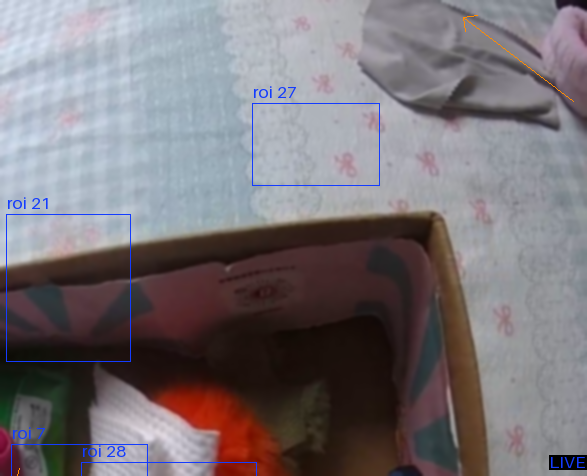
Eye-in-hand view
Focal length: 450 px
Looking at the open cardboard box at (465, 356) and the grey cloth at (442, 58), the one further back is the grey cloth.
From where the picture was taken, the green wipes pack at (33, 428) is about 17.4 cm away.
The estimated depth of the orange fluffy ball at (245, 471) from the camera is 14.7 cm.
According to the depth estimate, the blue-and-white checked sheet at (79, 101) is 28.8 cm from the camera.
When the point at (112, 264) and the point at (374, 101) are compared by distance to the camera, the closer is the point at (112, 264).
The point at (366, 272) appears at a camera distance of 16.0 cm.
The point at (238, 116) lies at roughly 27.1 cm from the camera.
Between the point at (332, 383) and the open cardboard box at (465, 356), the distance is 9.8 cm.
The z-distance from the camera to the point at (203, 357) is 20.5 cm.
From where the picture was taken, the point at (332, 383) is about 20.3 cm away.
